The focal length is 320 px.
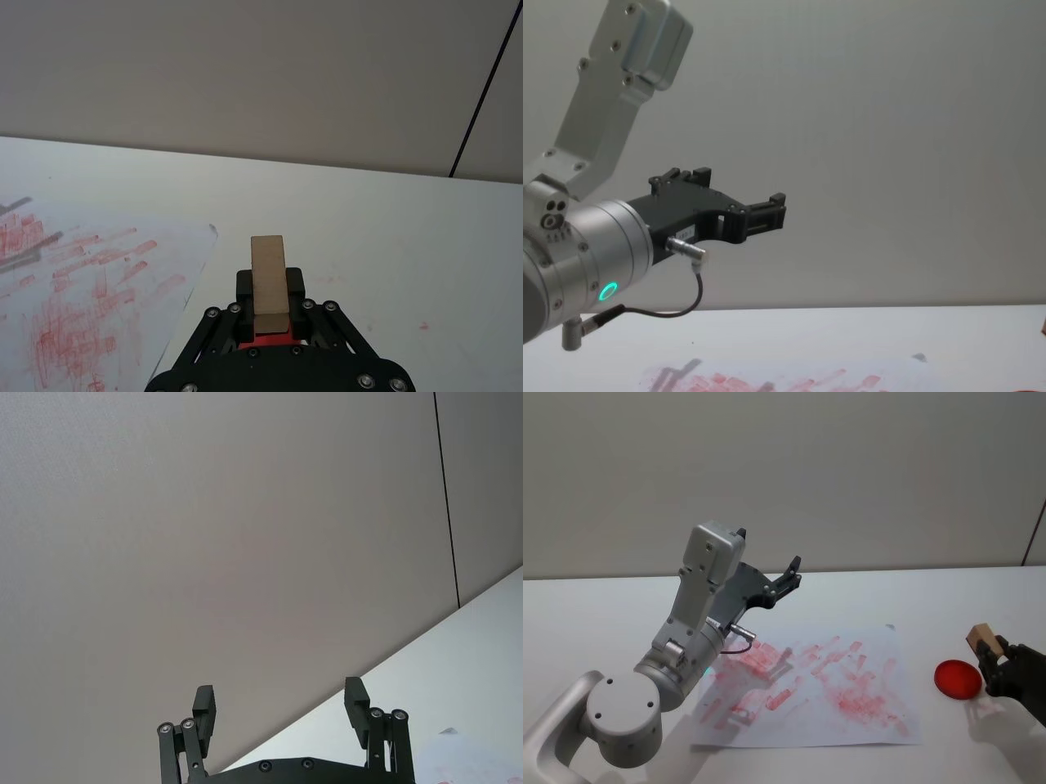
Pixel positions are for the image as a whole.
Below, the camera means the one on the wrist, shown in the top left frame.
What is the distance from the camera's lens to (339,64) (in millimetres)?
355

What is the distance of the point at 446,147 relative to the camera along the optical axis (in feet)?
1.278

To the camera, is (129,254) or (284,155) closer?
(129,254)

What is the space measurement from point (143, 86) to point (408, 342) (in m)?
0.415

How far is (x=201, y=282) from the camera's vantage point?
29.0 cm

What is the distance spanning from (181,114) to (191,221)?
0.167m

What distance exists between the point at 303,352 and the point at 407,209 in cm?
30.1

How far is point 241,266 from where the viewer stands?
1.004 ft

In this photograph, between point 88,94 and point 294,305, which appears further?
point 88,94

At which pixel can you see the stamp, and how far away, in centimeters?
(270, 283), 15.9 centimeters

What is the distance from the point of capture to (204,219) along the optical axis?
1.181 ft

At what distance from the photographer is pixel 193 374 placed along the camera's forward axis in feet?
0.335

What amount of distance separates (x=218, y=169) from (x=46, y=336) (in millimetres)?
262

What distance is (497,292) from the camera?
0.273 m

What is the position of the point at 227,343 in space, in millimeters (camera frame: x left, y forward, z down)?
(13, 128, 59)

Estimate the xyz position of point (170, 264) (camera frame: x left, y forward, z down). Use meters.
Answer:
(0.086, 0.307, 0.066)

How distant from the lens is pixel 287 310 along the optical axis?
151 millimetres

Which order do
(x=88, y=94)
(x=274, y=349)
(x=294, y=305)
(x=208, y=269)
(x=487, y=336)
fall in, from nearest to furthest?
(x=274, y=349) < (x=294, y=305) < (x=487, y=336) < (x=208, y=269) < (x=88, y=94)
